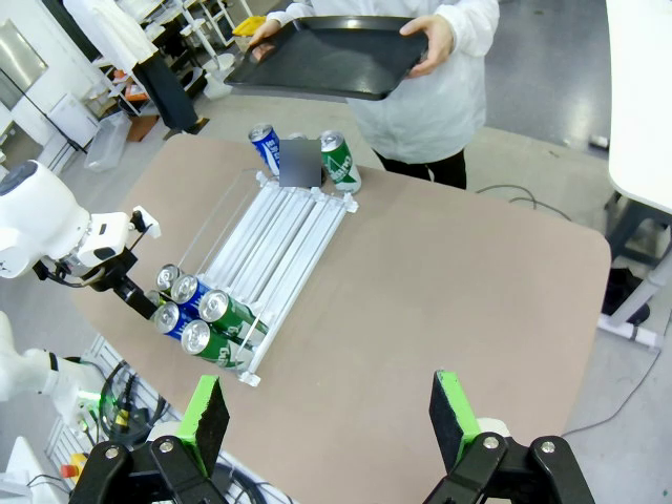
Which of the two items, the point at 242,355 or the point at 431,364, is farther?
the point at 242,355

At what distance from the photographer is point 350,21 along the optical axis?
2.154 feet

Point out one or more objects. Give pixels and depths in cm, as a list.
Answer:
- tray [327, 58]: 64.2 cm
- rack [284, 246]: 71.9 cm

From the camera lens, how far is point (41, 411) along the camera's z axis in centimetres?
192.8

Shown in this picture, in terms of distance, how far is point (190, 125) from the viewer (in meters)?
2.537

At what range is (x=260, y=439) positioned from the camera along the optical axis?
567 mm

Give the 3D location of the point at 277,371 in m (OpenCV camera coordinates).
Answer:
(-0.098, 0.182, 0.614)

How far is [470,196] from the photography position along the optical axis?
64.9 cm

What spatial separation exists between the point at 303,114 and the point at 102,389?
1.983 meters

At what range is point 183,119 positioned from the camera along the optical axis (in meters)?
2.455

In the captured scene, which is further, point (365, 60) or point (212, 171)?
point (212, 171)

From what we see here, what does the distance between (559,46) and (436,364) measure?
2.529m

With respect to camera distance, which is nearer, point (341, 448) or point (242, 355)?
point (341, 448)

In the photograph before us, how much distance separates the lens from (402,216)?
0.673 m

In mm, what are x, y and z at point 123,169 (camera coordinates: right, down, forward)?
(-1791, -772, 2810)

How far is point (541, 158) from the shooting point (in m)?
1.660

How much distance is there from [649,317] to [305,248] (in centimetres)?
145.9

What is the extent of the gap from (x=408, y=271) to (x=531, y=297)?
205 millimetres
